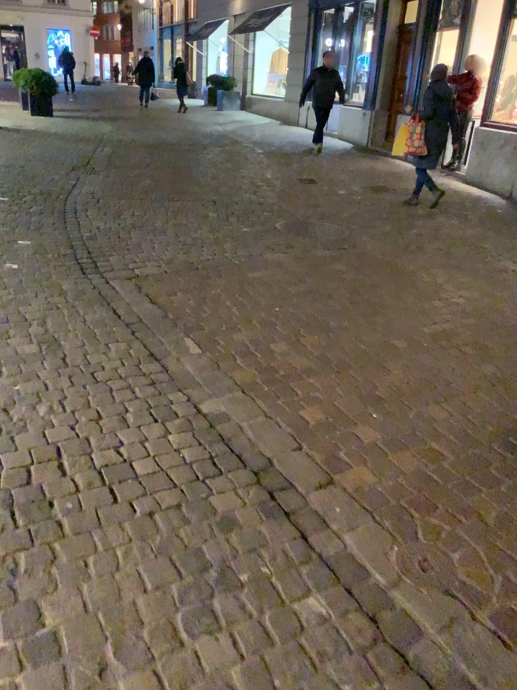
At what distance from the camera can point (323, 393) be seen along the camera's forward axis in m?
2.63

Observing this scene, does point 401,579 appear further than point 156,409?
No

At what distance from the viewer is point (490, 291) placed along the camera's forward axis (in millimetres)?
4156

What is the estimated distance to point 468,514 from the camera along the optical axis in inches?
77.0

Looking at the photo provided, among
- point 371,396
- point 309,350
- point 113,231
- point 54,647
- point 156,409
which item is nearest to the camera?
point 54,647

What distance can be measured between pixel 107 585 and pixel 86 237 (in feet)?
11.6

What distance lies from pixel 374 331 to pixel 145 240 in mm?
2215

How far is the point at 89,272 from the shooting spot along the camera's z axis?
390 centimetres

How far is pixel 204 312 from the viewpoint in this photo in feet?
11.2

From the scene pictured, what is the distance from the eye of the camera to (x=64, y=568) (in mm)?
1607

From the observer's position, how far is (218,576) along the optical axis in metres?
1.64

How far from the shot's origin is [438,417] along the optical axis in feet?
8.22

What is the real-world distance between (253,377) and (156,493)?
0.92 meters

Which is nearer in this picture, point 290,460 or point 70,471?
point 70,471

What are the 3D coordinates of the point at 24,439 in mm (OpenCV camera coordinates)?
(-871, 380, 2137)

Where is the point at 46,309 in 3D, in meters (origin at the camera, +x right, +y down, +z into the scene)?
(-1.21, -0.16, 3.26)

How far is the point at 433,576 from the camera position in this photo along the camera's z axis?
171 centimetres

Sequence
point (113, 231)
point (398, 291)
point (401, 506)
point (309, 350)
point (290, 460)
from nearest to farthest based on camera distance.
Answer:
point (401, 506), point (290, 460), point (309, 350), point (398, 291), point (113, 231)

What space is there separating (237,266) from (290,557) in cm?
275

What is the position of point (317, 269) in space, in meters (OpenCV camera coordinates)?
(0.45, -0.51, 4.27)

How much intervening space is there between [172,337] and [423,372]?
132cm

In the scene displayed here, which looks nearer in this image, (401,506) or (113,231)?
(401,506)

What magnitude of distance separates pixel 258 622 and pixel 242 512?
1.38 ft
